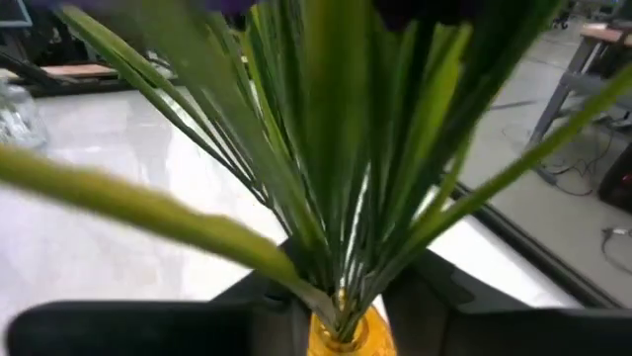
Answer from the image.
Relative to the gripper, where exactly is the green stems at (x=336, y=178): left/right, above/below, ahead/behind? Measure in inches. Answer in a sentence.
The three-part move needed to put the fingertips on the green stems at (x=336, y=178) is 0.2 in left, 1.2 in up and 1.0 in back.
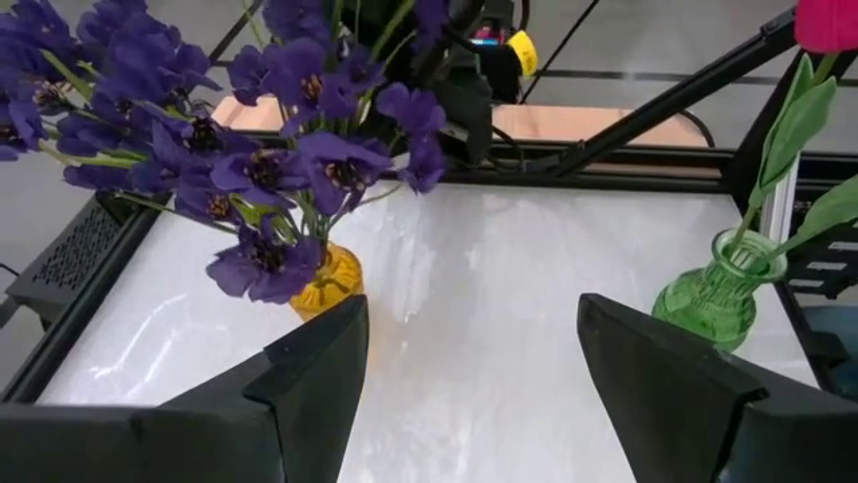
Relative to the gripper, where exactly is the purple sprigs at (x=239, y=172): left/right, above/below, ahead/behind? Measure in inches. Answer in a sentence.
The three-part move needed to put the fingertips on the purple sprigs at (x=239, y=172) is 3.1 in left, 1.1 in up and 2.3 in forward.
